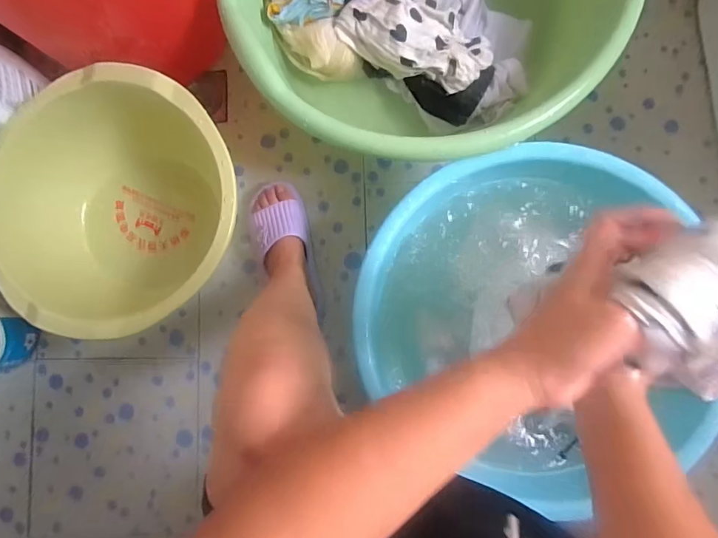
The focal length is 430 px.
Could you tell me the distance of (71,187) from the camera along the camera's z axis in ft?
2.349

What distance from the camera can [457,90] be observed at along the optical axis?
70.9 centimetres

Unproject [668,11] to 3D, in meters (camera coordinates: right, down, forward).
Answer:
(0.535, -0.450, 0.814)

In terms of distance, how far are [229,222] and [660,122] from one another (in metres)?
0.757

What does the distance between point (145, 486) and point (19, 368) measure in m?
0.314

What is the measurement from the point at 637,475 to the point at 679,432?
1.014 feet

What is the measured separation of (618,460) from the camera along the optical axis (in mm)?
360

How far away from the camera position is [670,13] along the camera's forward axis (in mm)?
812

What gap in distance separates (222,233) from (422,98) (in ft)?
1.325

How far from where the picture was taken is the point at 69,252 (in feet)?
2.313

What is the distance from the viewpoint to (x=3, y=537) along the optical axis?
72.9cm

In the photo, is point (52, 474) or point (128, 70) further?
point (52, 474)

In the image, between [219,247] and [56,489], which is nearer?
[219,247]

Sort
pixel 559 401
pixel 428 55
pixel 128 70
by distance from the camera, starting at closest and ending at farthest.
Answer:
pixel 559 401
pixel 128 70
pixel 428 55

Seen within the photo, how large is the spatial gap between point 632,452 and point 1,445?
95.9 centimetres

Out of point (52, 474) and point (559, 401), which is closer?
point (559, 401)

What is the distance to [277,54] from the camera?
28.97 inches

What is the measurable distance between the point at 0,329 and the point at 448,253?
0.712m

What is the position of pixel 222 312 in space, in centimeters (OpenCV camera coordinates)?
(-24.8, 7.8, 76.7)

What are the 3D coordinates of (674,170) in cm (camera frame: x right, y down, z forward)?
(53.9, -17.1, 80.8)

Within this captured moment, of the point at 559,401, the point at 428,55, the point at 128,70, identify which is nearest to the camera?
the point at 559,401

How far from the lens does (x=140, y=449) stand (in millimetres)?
735

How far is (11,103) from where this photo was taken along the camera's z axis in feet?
2.013
